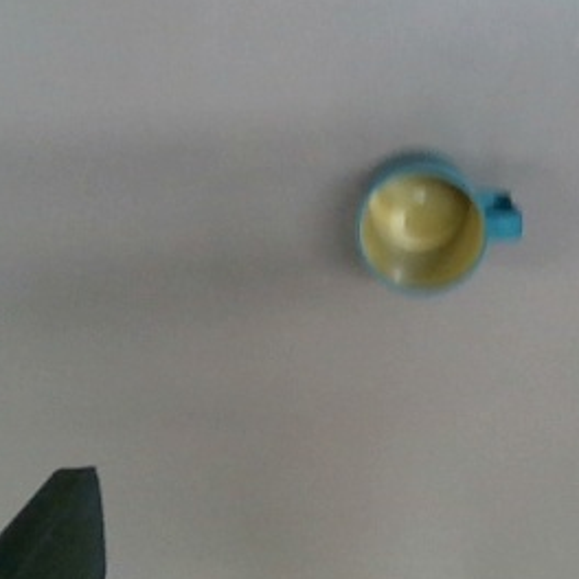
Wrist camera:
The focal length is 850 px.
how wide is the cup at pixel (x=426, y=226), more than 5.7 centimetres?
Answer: Yes
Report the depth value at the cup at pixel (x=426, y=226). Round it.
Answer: About 61 centimetres
